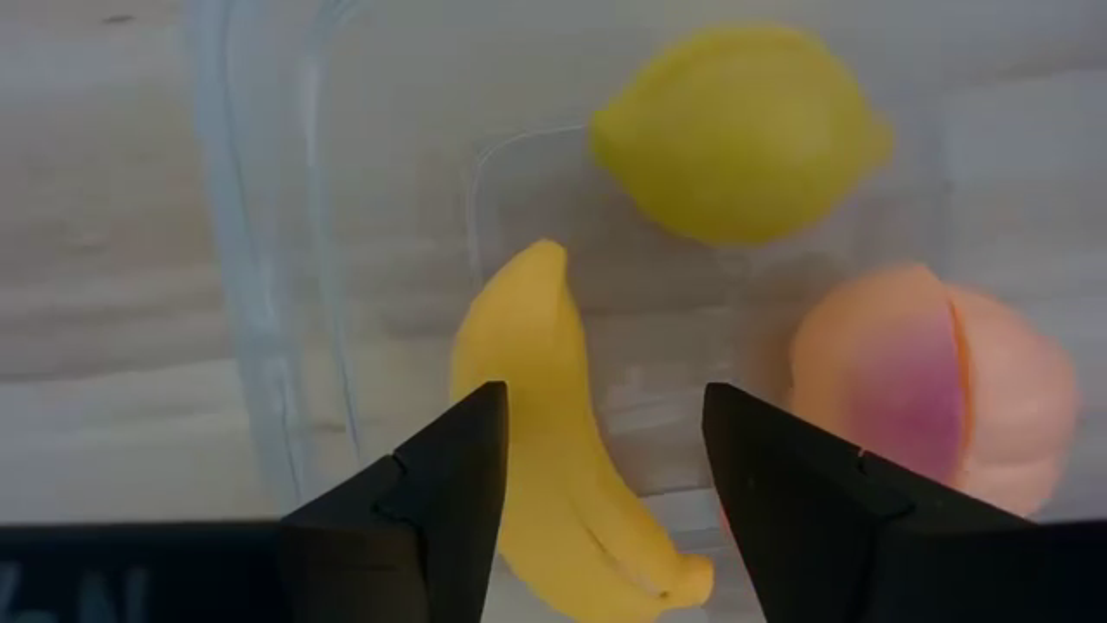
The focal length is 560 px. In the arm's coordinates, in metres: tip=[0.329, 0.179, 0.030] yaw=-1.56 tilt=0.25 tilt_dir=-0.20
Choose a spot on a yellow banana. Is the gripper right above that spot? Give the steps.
Yellow banana: pixel (537, 431)
Spot straight below the gripper: (590, 379)
Gap right in the image ≈ -0.014 m
Gap up in the image ≈ -0.004 m
Image right, in the arm's axes = (cos(yaw), sin(yaw)) = (cos(-1.56), sin(-1.56)) = (0.011, -1.000)
Image up, in the arm's axes = (-sin(yaw), cos(yaw)) = (1.000, 0.011)
Move = gap right × image right + gap up × image up = -0.014 × (0.011, -1.000) + (-0.004) × (1.000, 0.011) = (-0.004, 0.014) m
Target = tip + move = (0.329, 0.179) + (-0.004, 0.014) = (0.325, 0.193) m
Length of the move = √((-0.004)² + 0.014²) = 0.015 m
Lined up (within 0.02 m)? 0.015 < 0.02, so yes
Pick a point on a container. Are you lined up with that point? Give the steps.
Container: pixel (258, 260)
Spot straight below the gripper: (590, 379)
Gap right in the image ≈ -0.082 m
Gap up in the image ≈ 0.032 m
Image right, in the arm's axes = (cos(yaw), sin(yaw)) = (cos(-1.56), sin(-1.56)) = (0.011, -1.000)
Image up, in the arm's axes = (-sin(yaw), cos(yaw)) = (1.000, 0.011)
Move = gap right × image right + gap up × image up = -0.082 × (0.011, -1.000) + 0.032 × (1.000, 0.011) = (0.031, 0.082) m
Target = tip + move = (0.329, 0.179) + (0.031, 0.082) = (0.360, 0.261) m
Length of the move = √(0.031² + 0.082²) = 0.088 m
Lined up (within 0.02 m)? 0.088 ≥ 0.02, so no
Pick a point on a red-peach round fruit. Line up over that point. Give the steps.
Red-peach round fruit: pixel (926, 390)
Spot straight below the gripper: (590, 379)
Gap right in the image ≈ 0.058 m
Gap up in the image ≈ 0.006 m
Image right, in the arm's axes = (cos(yaw), sin(yaw)) = (cos(-1.56), sin(-1.56)) = (0.011, -1.000)
Image up, in the arm's axes = (-sin(yaw), cos(yaw)) = (1.000, 0.011)
Move = gap right × image right + gap up × image up = 0.058 × (0.011, -1.000) + 0.006 × (1.000, 0.011) = (0.007, -0.058) m
Target = tip + move = (0.329, 0.179) + (0.007, -0.058) = (0.336, 0.121) m
Length of the move = √(0.007² + (-0.058)²) = 0.058 m
Already lined up (within 0.02 m)? 0.058 ≥ 0.02, so no
